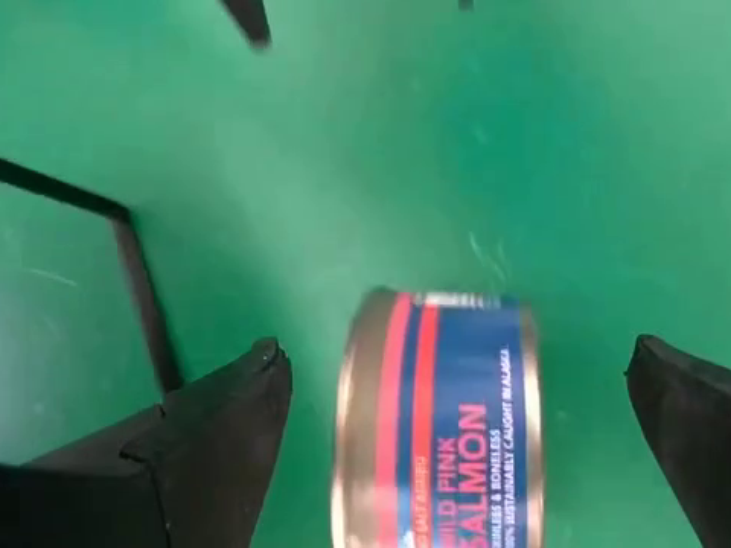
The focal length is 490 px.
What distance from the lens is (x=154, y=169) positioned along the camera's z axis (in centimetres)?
24.2

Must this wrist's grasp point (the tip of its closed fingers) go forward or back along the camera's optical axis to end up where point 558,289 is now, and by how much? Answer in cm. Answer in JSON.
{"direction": "forward", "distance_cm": 6.7}

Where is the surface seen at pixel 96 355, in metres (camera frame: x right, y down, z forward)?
(-0.121, 0.037, 0.234)

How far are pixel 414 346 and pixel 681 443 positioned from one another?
0.178ft

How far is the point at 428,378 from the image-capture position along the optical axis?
10.3 centimetres

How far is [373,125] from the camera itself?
21.0cm

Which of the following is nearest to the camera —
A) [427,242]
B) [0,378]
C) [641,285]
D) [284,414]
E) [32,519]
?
[32,519]

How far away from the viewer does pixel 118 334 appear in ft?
0.76

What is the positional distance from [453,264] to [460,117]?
6.0 centimetres

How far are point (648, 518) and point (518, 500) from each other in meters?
0.10

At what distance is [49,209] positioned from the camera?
0.845ft

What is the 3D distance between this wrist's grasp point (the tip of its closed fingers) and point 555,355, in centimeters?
8.0

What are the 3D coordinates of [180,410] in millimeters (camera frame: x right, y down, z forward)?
(-27, 20, 74)

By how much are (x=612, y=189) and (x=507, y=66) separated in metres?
0.07

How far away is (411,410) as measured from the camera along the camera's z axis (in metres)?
0.10

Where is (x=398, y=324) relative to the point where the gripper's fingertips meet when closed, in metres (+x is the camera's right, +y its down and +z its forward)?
(-0.013, -0.008, 0.006)

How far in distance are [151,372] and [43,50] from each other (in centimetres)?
18.8

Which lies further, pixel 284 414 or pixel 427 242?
pixel 427 242

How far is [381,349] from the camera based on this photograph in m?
0.11

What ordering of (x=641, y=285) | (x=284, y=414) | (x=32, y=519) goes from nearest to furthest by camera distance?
(x=32, y=519) → (x=284, y=414) → (x=641, y=285)

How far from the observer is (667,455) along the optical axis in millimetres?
86

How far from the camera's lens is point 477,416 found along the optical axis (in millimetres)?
98

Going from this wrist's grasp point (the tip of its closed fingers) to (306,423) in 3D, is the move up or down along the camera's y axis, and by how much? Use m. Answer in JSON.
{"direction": "down", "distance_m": 0.039}

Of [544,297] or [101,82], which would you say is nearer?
[544,297]

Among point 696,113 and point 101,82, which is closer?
point 696,113

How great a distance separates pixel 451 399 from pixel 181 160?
188 millimetres

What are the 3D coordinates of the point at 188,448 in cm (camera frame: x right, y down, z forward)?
(-2.4, 2.3, 6.8)
